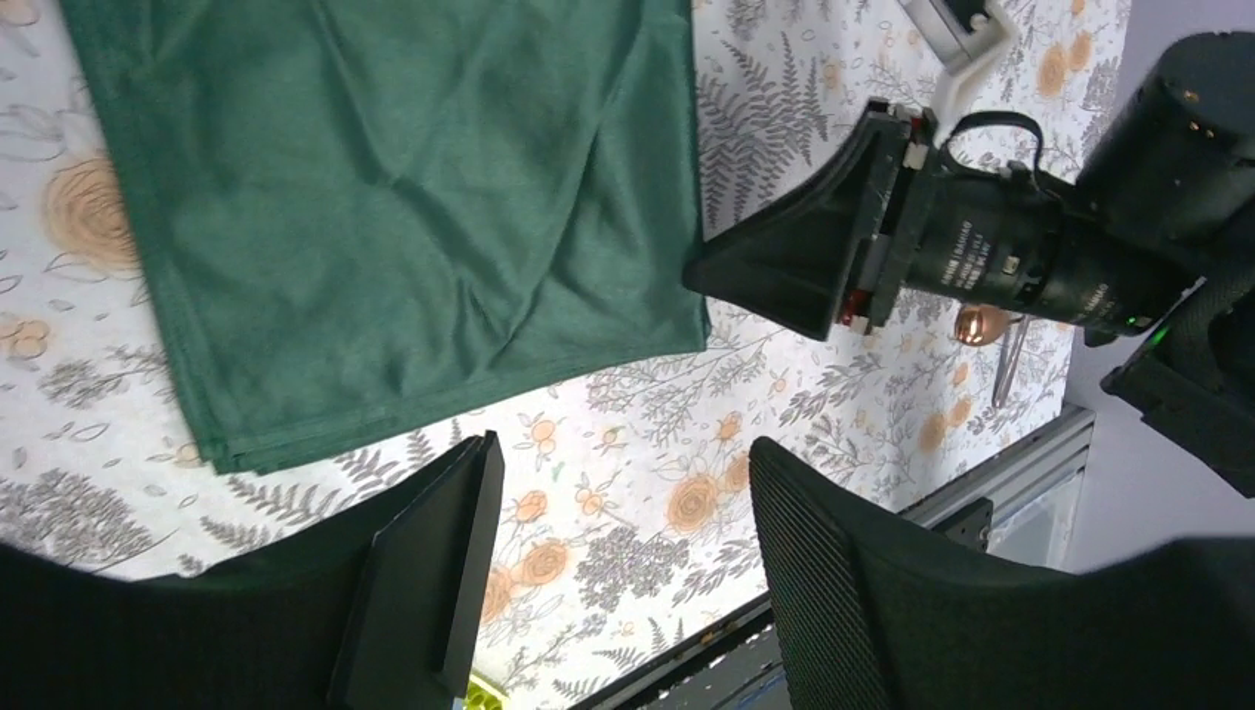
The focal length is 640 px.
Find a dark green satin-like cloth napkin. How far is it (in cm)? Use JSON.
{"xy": [407, 163], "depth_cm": 26.7}
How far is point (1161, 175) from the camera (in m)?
0.219
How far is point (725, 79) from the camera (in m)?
0.340
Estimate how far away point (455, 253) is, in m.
0.288
